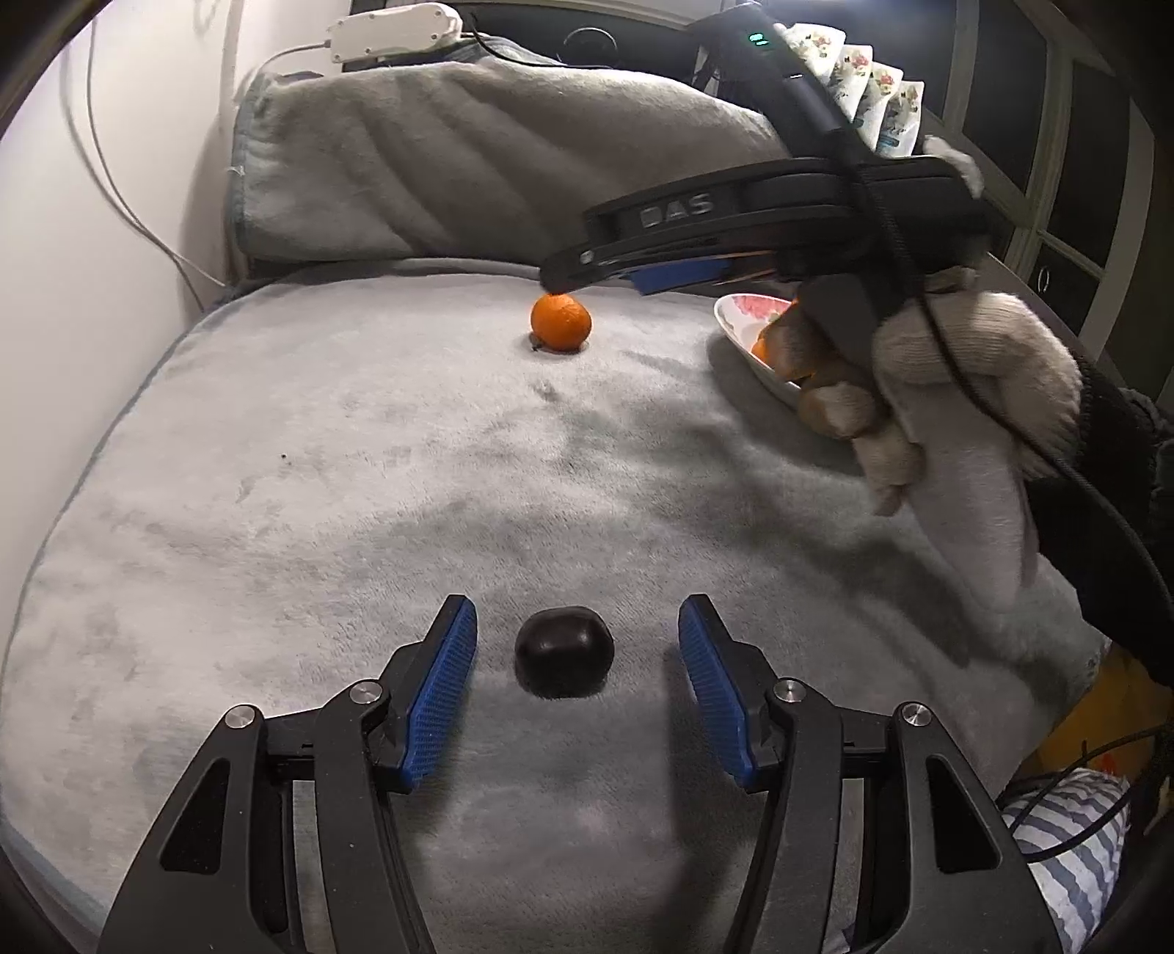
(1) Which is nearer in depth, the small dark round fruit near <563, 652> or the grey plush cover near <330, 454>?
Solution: small dark round fruit
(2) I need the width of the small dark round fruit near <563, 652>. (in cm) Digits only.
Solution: 2.7
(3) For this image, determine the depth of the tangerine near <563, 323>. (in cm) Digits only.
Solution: 25.3
